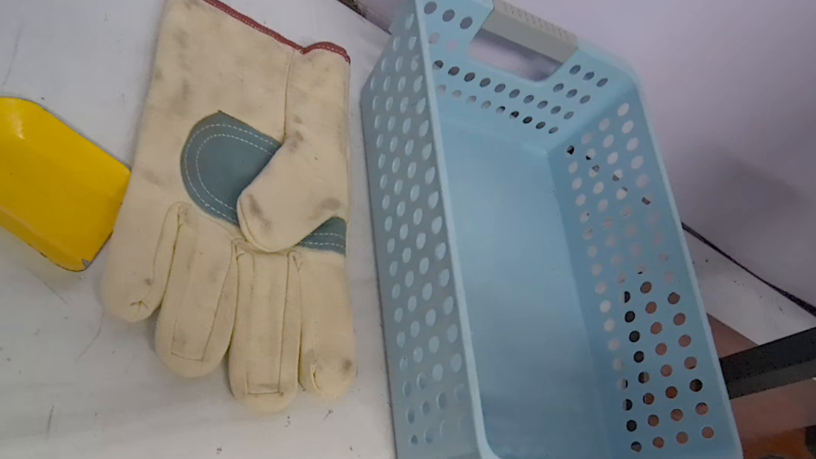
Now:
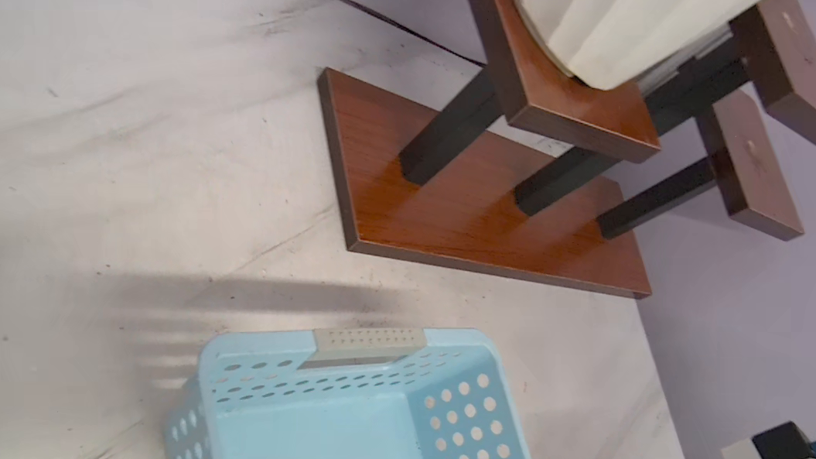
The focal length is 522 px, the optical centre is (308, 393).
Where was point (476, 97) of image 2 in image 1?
[815, 346]
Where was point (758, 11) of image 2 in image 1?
out of view
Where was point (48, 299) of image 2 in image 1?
[386, 424]
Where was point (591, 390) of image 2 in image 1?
out of view
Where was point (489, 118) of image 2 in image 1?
out of view
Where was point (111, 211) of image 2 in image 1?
hidden
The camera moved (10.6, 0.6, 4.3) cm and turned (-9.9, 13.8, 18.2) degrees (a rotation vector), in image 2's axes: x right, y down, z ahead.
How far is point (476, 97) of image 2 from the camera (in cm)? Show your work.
In image 1: (815, 346)
Lens distortion: small, but non-square pixels can throw off triangulation
Estimated depth ≈ 38.1 cm
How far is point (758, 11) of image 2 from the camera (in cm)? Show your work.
In image 1: out of view, so can't triangulate
Estimated depth ≈ 32.2 cm
